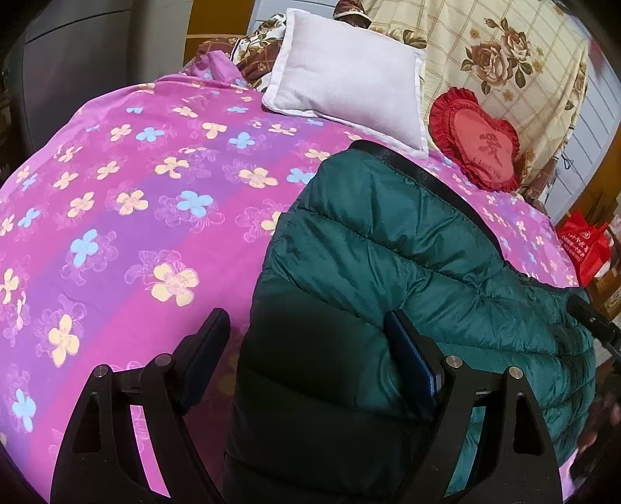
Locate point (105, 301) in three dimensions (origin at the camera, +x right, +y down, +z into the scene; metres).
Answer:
(-0.155, 0.037, 0.133)

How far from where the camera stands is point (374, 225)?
0.11 metres

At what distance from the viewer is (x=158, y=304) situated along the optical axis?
0.15 meters

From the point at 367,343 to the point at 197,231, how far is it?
171 millimetres

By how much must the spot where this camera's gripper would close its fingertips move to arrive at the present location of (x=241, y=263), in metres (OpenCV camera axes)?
(-0.053, -0.027, 0.060)

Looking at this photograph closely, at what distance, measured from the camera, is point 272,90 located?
41.5 centimetres

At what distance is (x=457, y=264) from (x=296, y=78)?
0.50 meters

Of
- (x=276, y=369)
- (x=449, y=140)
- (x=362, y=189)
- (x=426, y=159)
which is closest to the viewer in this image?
(x=276, y=369)

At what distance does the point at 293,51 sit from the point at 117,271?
1.867 ft

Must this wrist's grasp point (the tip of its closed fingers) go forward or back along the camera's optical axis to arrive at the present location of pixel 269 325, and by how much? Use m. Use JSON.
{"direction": "back", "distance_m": 0.035}

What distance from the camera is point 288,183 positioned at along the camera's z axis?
0.893ft

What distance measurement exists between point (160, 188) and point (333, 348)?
23.7 cm

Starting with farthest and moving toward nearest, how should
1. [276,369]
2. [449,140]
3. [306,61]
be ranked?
[449,140], [306,61], [276,369]

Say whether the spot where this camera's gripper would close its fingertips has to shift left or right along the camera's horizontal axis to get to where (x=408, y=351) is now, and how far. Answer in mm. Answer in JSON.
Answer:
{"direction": "right", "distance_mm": 40}

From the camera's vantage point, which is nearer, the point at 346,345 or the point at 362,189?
the point at 346,345

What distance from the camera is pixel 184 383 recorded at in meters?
0.06

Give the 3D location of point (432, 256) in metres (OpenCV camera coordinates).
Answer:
(0.061, 0.001, 0.107)

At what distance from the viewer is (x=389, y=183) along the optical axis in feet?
0.37

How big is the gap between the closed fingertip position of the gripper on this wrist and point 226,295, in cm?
7.2

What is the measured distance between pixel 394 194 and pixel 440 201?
29 mm

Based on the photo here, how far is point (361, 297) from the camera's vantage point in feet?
0.33

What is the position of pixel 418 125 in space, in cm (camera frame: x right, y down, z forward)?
(28.4, -32.7, 49.9)

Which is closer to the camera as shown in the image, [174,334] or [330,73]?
[174,334]

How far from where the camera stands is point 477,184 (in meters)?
0.61

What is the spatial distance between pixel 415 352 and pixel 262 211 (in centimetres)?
19.4

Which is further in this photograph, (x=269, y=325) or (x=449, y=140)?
(x=449, y=140)

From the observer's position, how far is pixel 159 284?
158mm
